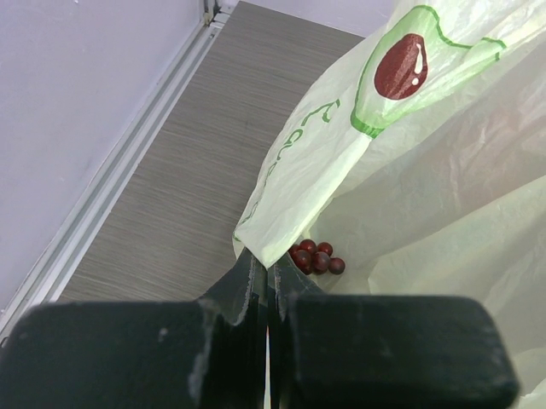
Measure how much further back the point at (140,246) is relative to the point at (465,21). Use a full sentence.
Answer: The range offset of the point at (140,246) beyond the point at (465,21) is 29.2 cm.
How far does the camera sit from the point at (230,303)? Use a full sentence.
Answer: In camera coordinates, the point at (230,303) has a depth of 8.0 cm.
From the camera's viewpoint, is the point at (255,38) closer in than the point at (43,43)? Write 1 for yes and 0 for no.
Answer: 0
